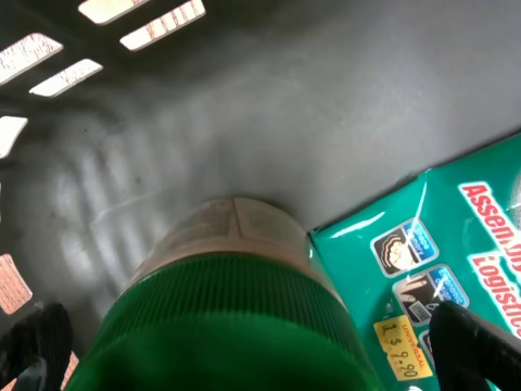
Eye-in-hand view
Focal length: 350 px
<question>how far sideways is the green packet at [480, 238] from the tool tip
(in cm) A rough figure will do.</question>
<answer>Close to 7 centimeters right.</answer>
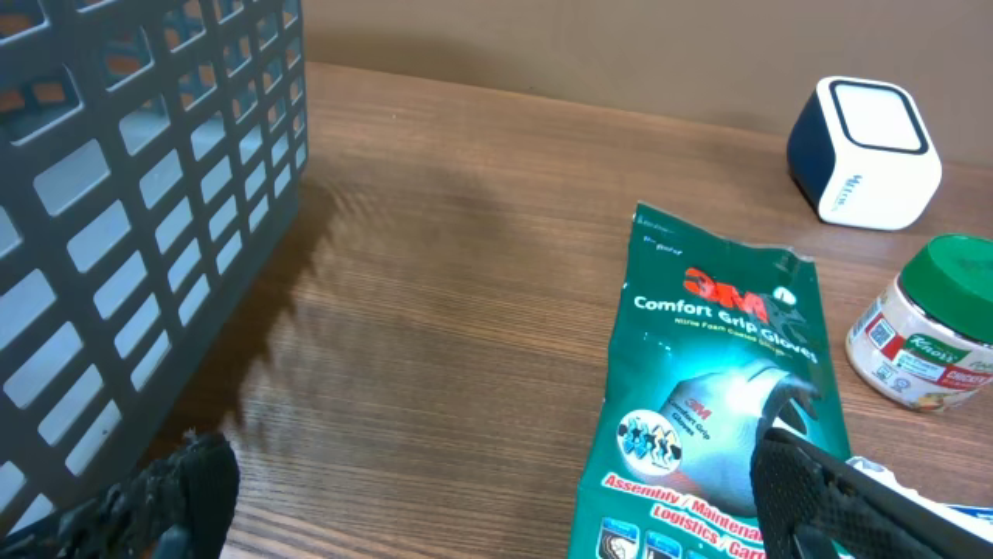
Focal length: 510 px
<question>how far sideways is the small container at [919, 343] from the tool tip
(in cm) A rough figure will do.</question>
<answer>Close to 23 centimeters right.</answer>
